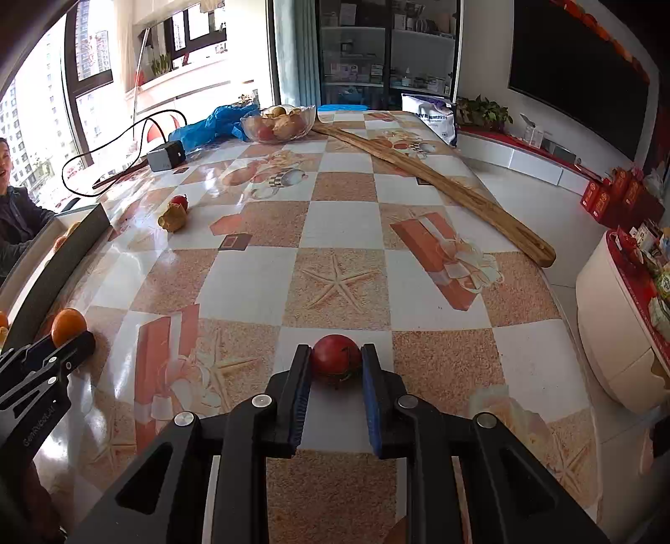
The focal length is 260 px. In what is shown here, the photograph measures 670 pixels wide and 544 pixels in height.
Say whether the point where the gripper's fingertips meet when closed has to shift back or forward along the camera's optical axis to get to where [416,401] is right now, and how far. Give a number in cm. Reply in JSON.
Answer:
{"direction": "back", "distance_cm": 5.4}

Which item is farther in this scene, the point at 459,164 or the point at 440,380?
the point at 459,164

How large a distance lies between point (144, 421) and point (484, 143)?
6.682 feet

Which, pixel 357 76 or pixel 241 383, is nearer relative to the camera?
pixel 241 383

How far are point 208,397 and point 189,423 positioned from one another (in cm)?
5.7

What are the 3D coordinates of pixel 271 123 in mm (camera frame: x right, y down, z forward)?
(-96, -237, 316)

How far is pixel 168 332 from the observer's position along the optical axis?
0.135 m

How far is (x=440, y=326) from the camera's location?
0.137 m

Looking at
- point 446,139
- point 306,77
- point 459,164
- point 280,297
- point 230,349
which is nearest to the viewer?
point 230,349

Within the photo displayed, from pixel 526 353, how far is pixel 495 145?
75.97 inches

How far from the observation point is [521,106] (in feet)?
4.172

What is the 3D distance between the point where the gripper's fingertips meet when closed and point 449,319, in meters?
0.066

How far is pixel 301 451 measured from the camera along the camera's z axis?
9.5 cm

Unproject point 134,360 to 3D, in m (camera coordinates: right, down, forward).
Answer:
(-0.127, 0.047, 0.120)

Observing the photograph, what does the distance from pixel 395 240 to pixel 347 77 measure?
176.9cm

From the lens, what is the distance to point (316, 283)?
0.525ft

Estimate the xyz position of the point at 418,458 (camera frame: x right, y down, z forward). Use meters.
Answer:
(0.020, 0.043, 0.052)

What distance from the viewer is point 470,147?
4.761 feet

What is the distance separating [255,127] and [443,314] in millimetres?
359

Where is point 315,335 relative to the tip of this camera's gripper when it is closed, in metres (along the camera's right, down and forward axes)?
(-0.013, -0.010, 0.007)

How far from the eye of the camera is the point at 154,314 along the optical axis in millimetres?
143

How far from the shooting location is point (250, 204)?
224 mm

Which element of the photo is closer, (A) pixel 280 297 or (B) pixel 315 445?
(B) pixel 315 445

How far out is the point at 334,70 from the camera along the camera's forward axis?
1.274m

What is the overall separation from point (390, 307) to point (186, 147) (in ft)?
1.432

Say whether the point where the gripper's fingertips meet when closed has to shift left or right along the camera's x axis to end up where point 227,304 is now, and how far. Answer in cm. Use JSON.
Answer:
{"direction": "left", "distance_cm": 6.9}

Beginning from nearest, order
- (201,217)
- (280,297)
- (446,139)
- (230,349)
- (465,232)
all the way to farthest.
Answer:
(230,349) → (280,297) → (465,232) → (201,217) → (446,139)
